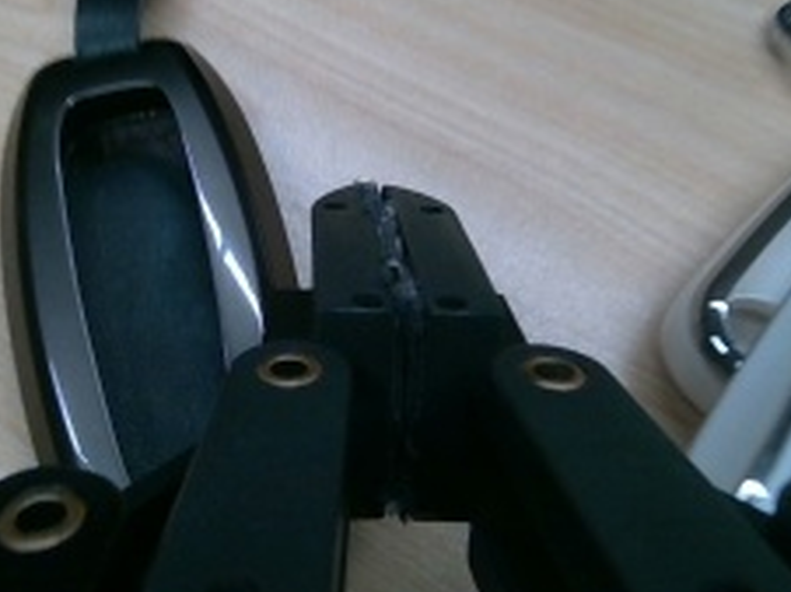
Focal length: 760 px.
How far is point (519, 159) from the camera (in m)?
0.135
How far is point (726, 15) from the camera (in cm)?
15.2
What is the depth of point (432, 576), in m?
0.103
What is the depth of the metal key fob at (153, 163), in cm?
11.6
